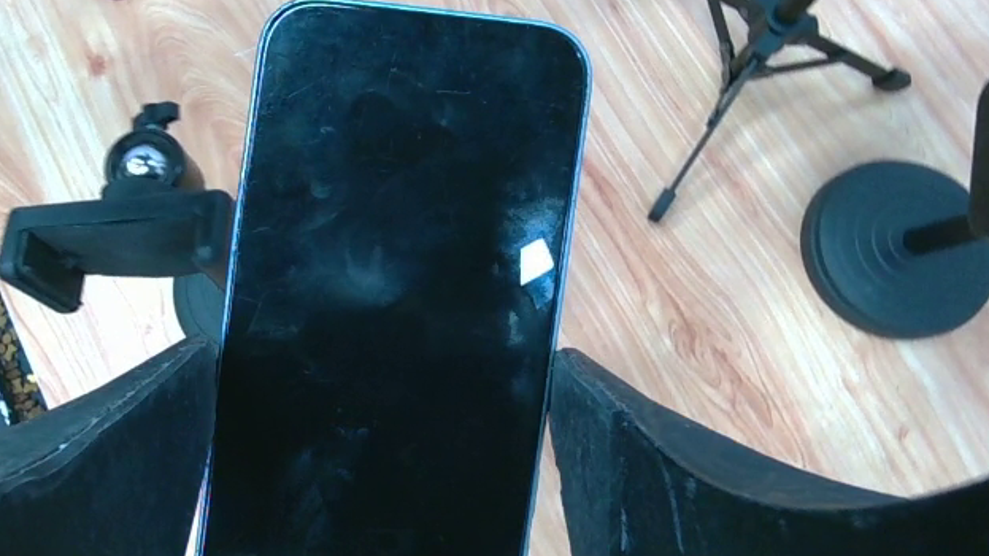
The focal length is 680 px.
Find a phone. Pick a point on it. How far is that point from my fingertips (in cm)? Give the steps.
Where the fingertips would meet: pixel (381, 357), depth ~ 14.9 cm
Phone: pixel (397, 262), depth ~ 14.0 cm
Ahead = object depth - fingertip depth = 14.0 - 14.9 = -0.9 cm
Right of the fingertips ~ 0.4 cm
Down from the fingertips ~ -2.0 cm
Straight-line distance = sqrt(ahead**2 + right**2 + down**2) = sqrt((-0.9)**2 + 0.4**2 + (-2.0)**2) = 2.2 cm
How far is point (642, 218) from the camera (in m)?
0.429
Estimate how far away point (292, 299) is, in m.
0.141
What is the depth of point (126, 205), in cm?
20.2
